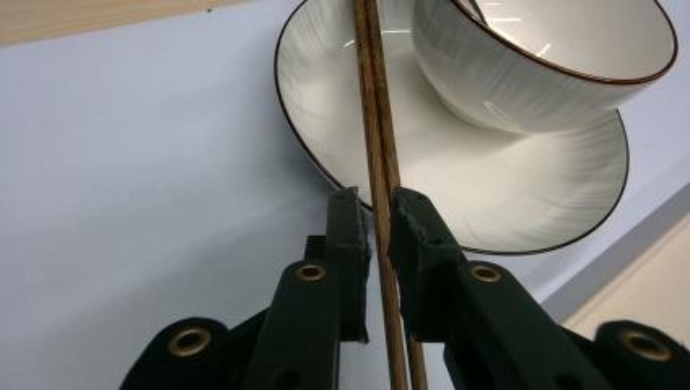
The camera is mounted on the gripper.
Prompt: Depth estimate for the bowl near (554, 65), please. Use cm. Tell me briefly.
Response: The bowl near (554, 65) has a depth from the camera of 12.3 centimetres.

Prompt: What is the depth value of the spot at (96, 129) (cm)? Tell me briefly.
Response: In camera coordinates, the spot at (96, 129) has a depth of 16.0 centimetres.

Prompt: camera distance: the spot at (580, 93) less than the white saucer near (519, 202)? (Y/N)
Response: Y

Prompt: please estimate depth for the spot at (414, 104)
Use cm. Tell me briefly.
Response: The camera is separated from the spot at (414, 104) by 19.3 centimetres.

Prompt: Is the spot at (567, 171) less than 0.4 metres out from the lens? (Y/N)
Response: Y

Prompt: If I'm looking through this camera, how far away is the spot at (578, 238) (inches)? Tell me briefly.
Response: The distance between the lens and the spot at (578, 238) is 5.6 inches.

